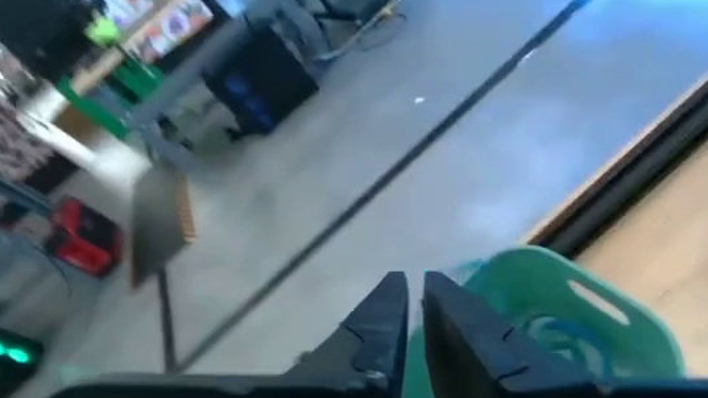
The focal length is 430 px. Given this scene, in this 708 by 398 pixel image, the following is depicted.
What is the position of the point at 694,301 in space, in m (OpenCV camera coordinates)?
(0.177, 0.053, 0.208)

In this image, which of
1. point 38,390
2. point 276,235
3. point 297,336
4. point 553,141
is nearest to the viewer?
point 553,141

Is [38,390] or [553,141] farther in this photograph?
[38,390]

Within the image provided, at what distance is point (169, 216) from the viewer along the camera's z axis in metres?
2.699

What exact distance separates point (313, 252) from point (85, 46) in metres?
1.885

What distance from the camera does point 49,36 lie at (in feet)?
8.184

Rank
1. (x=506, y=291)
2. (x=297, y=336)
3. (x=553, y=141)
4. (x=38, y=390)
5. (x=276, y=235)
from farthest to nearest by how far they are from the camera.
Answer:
(x=38, y=390) > (x=276, y=235) > (x=297, y=336) > (x=553, y=141) > (x=506, y=291)

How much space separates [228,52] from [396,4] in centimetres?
110.3

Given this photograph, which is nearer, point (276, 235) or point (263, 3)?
point (276, 235)

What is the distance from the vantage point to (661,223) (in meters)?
0.241

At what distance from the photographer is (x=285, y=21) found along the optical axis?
276.0 cm

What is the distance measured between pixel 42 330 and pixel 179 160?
1364mm

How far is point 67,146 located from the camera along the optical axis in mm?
4101

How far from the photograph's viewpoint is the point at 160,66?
2.612 m

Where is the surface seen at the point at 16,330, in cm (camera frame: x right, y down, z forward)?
(-208.1, 81.3, 270.4)

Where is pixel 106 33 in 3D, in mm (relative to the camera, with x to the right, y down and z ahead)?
(-1269, -848, 2283)

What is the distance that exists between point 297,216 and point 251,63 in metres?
0.999

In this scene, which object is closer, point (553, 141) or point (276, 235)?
point (553, 141)

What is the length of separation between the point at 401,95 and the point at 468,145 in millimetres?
589

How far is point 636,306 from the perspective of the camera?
0.566 feet

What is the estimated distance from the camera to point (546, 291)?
0.225 m

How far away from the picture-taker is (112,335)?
7.276 feet

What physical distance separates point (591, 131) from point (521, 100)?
1.071ft
